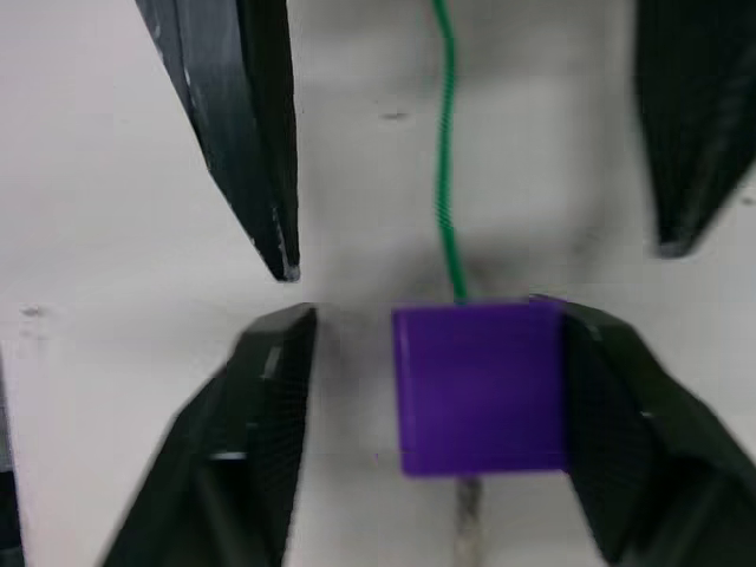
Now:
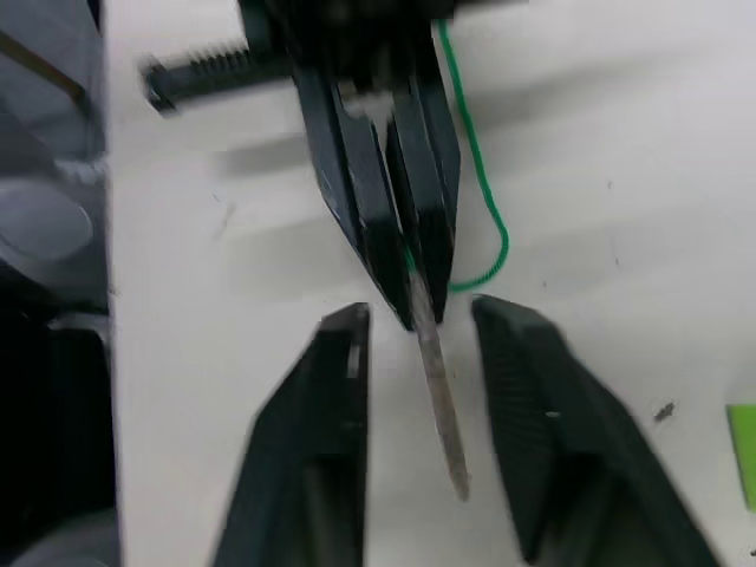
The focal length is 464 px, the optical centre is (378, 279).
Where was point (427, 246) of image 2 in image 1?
moved
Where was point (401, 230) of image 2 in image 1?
moved
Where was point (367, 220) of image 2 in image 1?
moved
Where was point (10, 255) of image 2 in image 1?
out of view
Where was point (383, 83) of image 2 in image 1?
moved
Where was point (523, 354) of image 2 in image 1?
on the gripper
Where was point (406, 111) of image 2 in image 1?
moved
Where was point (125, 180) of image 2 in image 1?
out of view
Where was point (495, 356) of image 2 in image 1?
on the gripper
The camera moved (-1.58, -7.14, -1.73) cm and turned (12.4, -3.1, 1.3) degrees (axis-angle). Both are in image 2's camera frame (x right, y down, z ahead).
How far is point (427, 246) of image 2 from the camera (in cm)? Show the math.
Match in image 1: it moved, so can't triangulate
Estimated depth ≈ 11.2 cm
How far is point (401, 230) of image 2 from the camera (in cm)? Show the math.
Match in image 1: it moved, so can't triangulate
Estimated depth ≈ 11.3 cm
